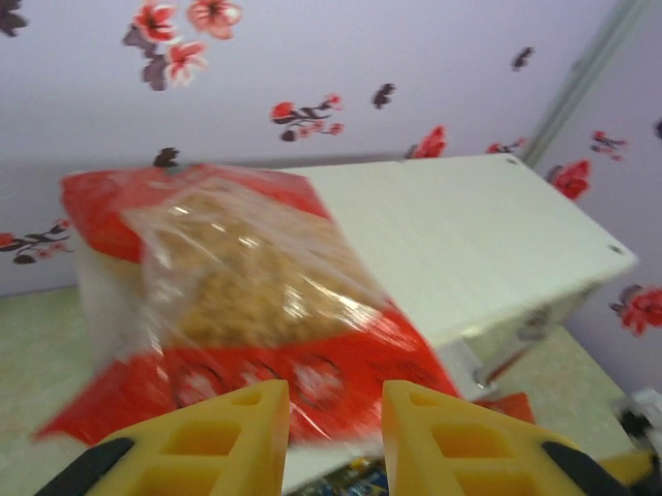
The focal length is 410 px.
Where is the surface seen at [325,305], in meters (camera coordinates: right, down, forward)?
(-0.003, 0.028, 0.197)

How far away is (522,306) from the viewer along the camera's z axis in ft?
1.07

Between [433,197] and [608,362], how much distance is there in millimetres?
666

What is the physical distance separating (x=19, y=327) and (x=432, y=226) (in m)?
0.57

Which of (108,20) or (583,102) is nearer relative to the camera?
(108,20)

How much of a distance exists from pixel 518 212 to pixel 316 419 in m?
0.35

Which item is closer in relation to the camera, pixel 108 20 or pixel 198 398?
pixel 198 398

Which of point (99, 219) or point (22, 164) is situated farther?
point (22, 164)

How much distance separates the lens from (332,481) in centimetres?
48.2

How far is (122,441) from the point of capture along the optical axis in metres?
0.06

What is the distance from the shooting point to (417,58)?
0.60 metres

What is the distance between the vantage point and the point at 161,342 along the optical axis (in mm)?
165

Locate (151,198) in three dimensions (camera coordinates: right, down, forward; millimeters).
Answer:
(-89, -24, 200)

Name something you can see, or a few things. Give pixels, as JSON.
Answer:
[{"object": "clear red-ended bag", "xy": [233, 300]}]

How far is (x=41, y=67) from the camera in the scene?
0.41m

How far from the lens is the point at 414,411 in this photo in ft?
0.24

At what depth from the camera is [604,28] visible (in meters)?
0.71

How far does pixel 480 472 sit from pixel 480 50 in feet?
2.33
